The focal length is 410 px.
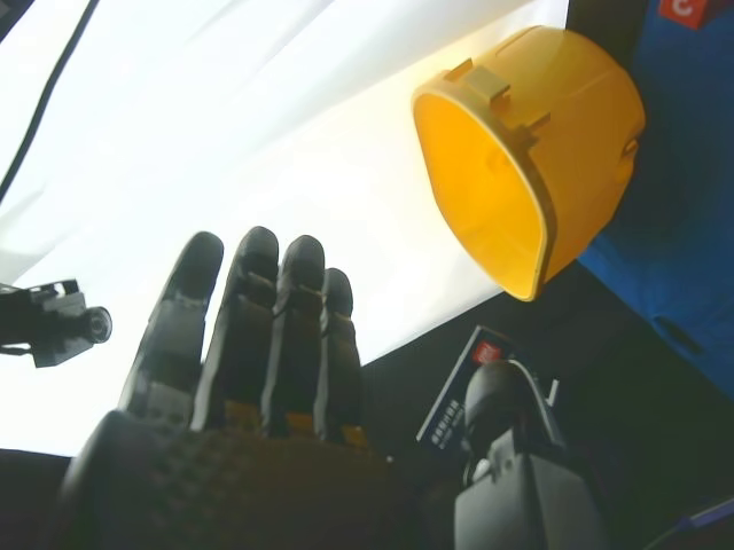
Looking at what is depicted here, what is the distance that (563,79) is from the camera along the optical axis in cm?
24.5

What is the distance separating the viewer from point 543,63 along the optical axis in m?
0.246

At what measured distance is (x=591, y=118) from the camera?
0.821ft

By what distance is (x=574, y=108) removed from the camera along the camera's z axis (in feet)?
0.804

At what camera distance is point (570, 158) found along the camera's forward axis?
0.250 meters

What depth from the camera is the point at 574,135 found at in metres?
0.247

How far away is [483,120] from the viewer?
0.232m

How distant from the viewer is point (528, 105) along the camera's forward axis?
0.236m
